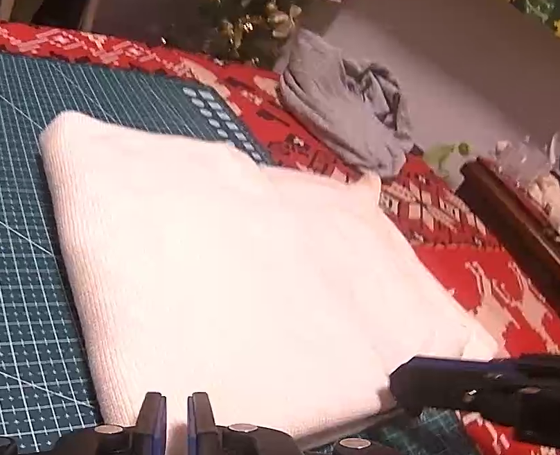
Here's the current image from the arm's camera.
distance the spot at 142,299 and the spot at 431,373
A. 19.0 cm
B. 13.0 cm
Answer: B. 13.0 cm
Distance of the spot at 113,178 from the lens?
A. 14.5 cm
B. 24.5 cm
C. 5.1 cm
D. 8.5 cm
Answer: B. 24.5 cm
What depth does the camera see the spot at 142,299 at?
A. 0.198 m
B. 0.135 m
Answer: A. 0.198 m
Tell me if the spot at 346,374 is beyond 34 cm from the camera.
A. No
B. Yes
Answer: A. No
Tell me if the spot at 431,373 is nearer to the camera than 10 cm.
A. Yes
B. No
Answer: B. No
